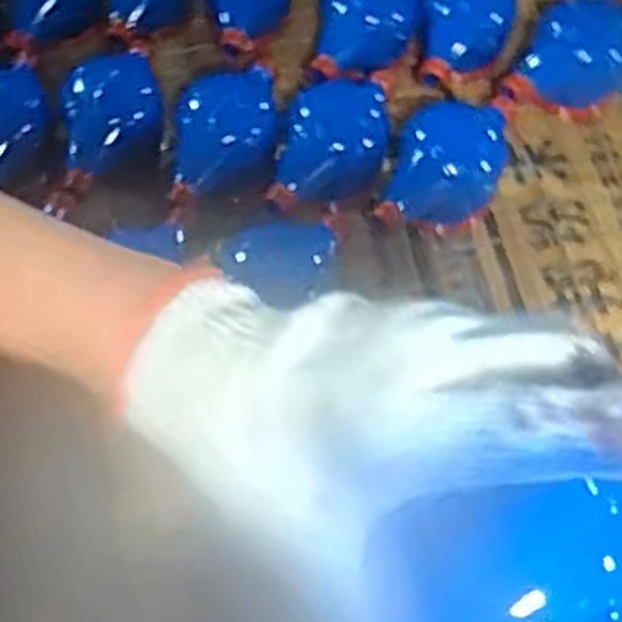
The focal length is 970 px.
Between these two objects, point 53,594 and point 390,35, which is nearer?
point 53,594

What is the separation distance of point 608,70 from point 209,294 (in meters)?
0.601

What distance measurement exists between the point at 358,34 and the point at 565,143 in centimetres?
20.0

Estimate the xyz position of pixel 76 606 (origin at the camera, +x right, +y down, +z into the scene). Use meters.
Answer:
(-0.080, 0.101, 0.330)

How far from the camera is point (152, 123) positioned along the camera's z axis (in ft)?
2.519

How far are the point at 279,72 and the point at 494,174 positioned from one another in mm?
242

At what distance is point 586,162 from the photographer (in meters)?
0.830

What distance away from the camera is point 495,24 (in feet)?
2.694

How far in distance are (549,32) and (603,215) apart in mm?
162

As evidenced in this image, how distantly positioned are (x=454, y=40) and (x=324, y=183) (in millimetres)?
178

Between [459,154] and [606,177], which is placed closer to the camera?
[459,154]

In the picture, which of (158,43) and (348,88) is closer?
(348,88)

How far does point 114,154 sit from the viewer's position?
0.776 metres

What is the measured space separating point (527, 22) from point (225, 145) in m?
0.333

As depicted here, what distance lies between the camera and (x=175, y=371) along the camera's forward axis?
0.302 metres

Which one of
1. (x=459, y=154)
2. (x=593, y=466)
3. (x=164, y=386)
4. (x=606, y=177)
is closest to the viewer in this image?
(x=593, y=466)

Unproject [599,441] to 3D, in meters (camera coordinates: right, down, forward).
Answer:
(0.066, 0.030, 0.228)

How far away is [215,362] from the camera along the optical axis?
0.307 m

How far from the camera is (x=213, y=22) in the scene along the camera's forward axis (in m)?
0.871

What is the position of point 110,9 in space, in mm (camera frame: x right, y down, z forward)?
(-175, -263, 828)

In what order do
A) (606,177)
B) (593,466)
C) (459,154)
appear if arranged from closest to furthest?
(593,466), (459,154), (606,177)

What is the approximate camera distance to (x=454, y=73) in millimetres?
856

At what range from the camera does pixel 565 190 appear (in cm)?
81.9
